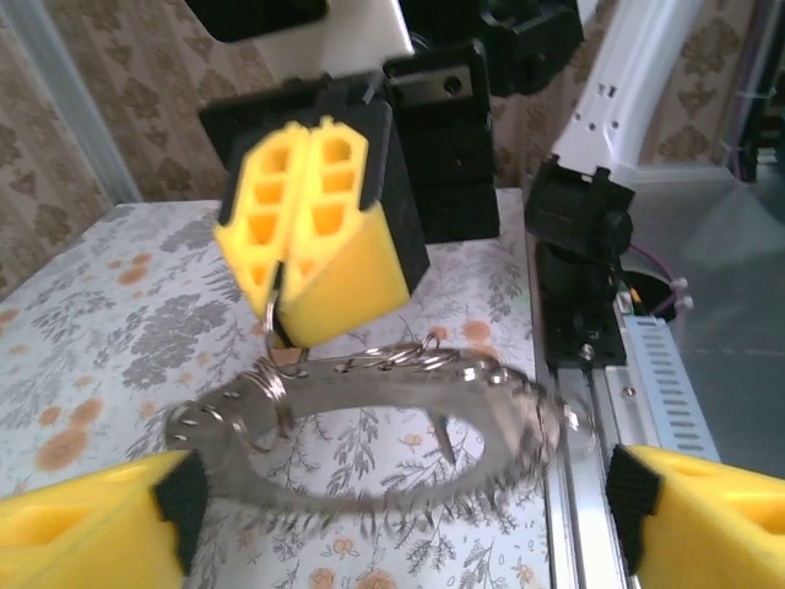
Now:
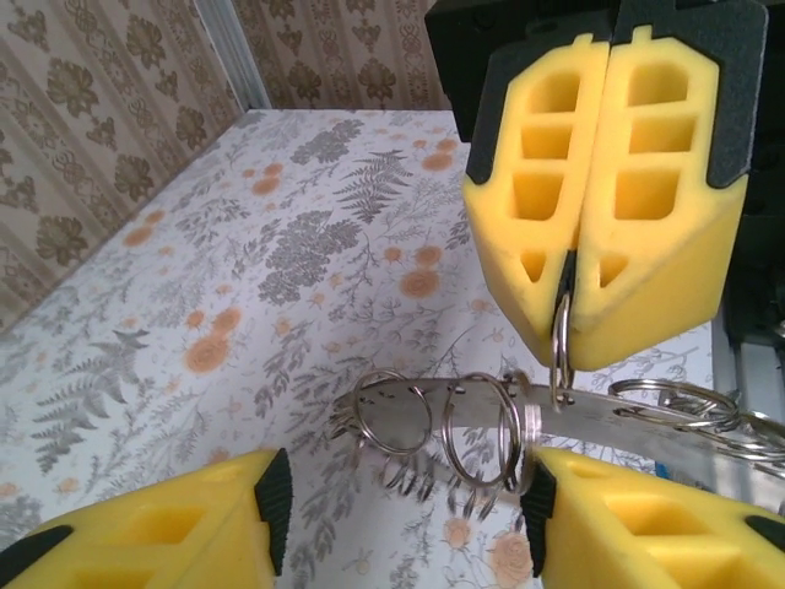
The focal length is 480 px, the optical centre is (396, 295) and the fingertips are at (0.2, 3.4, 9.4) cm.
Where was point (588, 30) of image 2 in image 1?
[294, 118]
